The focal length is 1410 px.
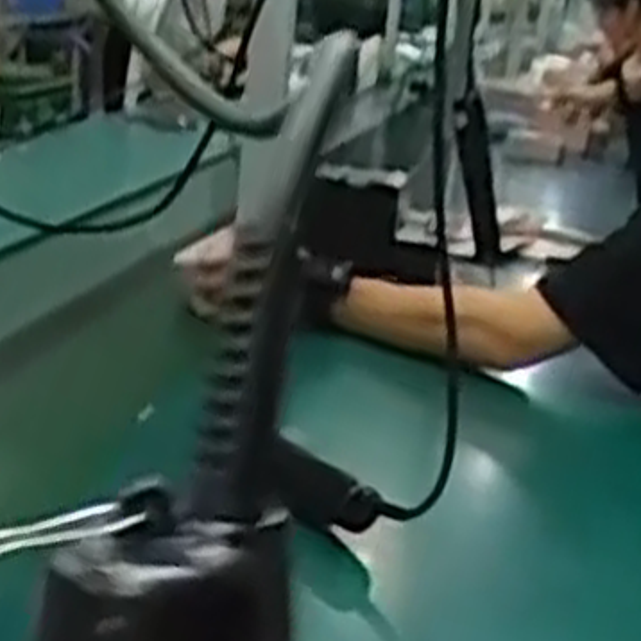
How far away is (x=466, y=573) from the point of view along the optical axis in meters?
1.009

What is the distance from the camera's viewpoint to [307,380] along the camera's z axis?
1.484m

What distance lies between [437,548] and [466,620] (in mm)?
98

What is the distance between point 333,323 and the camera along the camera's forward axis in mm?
1563

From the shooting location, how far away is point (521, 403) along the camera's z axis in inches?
56.39

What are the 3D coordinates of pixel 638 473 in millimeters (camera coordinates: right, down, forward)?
(300, 148, 1380)

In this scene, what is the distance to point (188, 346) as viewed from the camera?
1612 mm

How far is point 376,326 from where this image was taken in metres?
1.521

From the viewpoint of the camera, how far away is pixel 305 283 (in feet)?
5.249

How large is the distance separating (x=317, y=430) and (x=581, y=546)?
38.8 centimetres

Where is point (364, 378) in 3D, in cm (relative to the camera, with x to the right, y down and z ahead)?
(4.4, 6.1, 146.9)

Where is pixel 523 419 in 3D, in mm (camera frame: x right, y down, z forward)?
(193, 97, 1384)

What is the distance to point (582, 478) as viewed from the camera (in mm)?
1307

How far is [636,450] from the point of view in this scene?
1.434 metres
